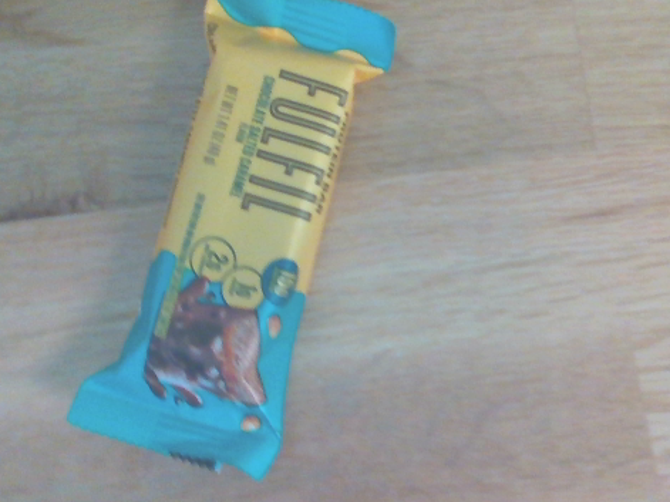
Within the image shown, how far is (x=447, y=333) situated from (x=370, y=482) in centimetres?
4.9

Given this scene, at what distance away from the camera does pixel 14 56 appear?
264mm

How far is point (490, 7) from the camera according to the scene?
0.870 feet

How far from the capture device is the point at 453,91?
10.33 inches

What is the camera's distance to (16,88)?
0.26 metres

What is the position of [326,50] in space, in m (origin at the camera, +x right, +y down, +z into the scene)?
(-0.002, -0.059, 0.252)

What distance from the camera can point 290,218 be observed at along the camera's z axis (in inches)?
9.48

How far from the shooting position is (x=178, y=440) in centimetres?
23.7

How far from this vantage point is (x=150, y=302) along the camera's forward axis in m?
0.24

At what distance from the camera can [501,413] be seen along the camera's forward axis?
25.3 centimetres

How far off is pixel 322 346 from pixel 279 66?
0.08 metres

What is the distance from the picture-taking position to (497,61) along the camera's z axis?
263 millimetres

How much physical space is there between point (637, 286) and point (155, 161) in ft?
0.49

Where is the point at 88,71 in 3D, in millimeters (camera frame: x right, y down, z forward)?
(-74, -54, 263)

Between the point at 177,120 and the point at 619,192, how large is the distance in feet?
0.44

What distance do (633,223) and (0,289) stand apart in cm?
18.8

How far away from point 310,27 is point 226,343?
9.4 cm

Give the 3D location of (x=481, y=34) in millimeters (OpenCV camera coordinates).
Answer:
(45, -66, 264)
